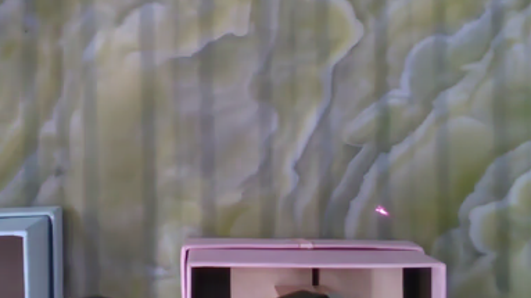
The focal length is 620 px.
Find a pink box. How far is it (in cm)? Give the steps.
Pixel: (237, 270)
Edges: (182, 275), (445, 285)
Size in pixels = sqrt((445 - 182)**2 + (285 - 275)**2) = 263 px
True size ~ 14.8 cm
Distance from the camera = focal length * true size / size in pixels = 620 * 14.8 / 263 = 34.9 cm
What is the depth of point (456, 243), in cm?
42.7
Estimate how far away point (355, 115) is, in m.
0.43
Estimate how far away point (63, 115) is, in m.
0.42
